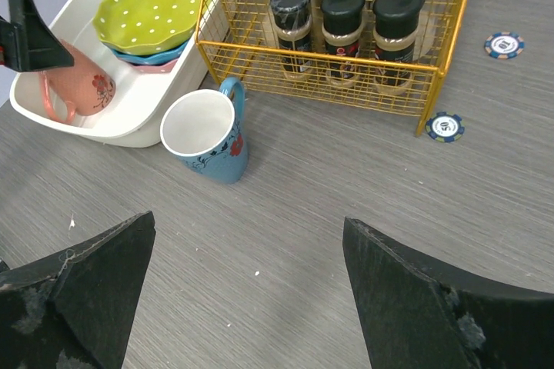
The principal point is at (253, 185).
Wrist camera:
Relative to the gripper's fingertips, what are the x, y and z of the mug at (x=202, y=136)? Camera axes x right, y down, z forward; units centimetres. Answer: (-5.6, -7.4, 23.7)
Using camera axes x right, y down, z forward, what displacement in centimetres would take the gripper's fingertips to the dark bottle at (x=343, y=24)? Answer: (8.8, -16.9, 16.3)
